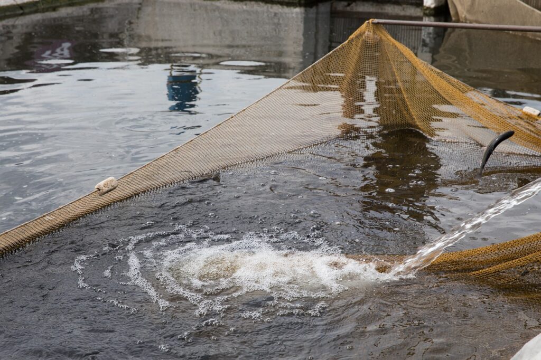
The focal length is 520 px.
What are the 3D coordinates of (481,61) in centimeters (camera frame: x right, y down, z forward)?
(420, -236, 1043)

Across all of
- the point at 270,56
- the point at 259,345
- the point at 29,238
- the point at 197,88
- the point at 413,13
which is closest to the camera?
the point at 259,345

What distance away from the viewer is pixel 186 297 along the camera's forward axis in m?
3.44

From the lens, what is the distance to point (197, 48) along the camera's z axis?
11.7 metres

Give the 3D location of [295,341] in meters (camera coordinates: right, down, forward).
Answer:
(0.15, 0.94, 3.05)

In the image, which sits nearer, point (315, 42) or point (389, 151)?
point (389, 151)

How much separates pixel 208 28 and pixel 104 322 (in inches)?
465

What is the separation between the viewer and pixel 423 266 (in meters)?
3.65

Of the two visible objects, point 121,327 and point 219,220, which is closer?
point 121,327

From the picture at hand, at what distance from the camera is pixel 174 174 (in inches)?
199

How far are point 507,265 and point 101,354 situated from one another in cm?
252

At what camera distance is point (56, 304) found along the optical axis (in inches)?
133

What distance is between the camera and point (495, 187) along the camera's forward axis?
16.4 ft

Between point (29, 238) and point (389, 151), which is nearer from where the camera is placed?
point (29, 238)

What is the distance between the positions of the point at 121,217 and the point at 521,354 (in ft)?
10.9

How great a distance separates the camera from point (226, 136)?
5.37 m

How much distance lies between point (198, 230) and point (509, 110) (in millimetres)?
3260

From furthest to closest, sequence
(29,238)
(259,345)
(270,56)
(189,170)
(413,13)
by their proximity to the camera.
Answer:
1. (413,13)
2. (270,56)
3. (189,170)
4. (29,238)
5. (259,345)

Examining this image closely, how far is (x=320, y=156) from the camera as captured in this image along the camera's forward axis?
5.82 metres

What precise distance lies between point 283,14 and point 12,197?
12336 millimetres

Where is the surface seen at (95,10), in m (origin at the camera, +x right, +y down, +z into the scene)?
(-5.65, -5.50, 16.94)

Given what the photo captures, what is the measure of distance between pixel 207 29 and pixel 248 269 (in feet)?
37.0

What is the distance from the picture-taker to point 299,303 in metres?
3.37
